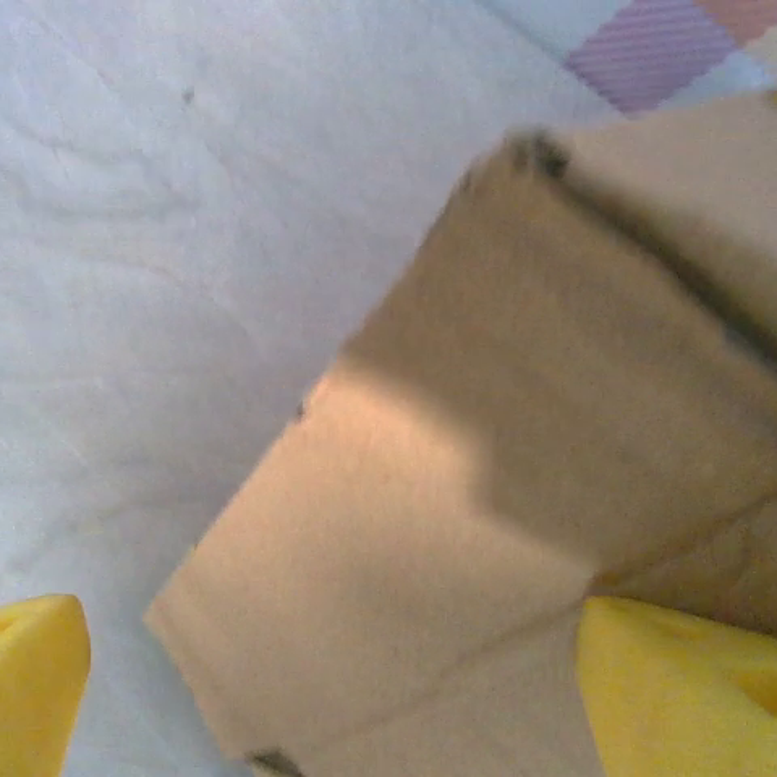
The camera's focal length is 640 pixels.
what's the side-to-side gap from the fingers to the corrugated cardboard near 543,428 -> 1.1 in to the right
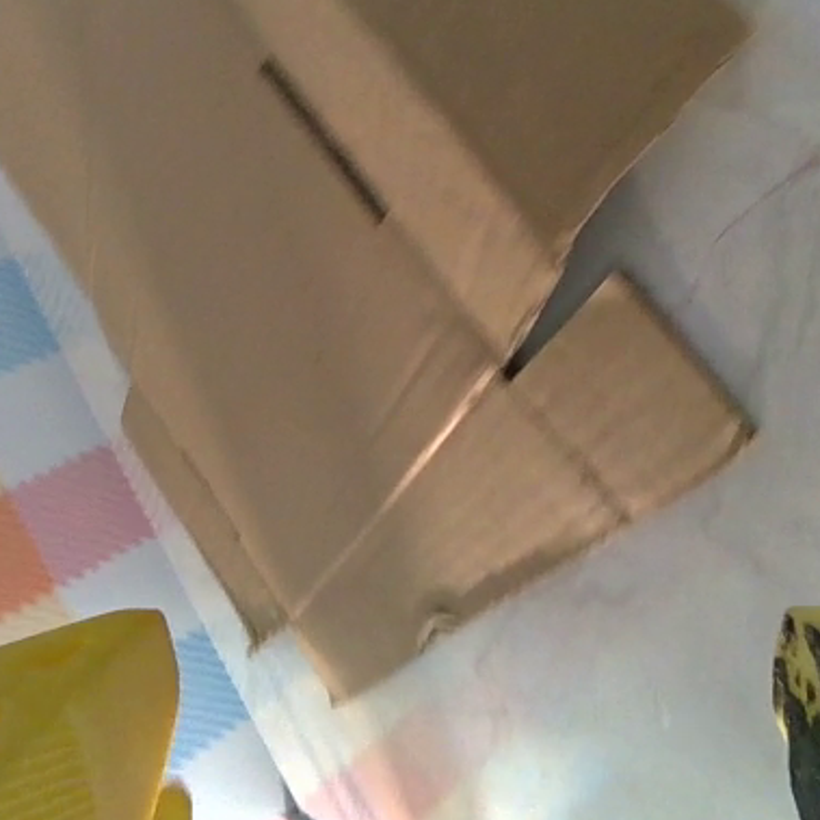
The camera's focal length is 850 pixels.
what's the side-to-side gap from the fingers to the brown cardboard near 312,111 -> 1.7 in to the left
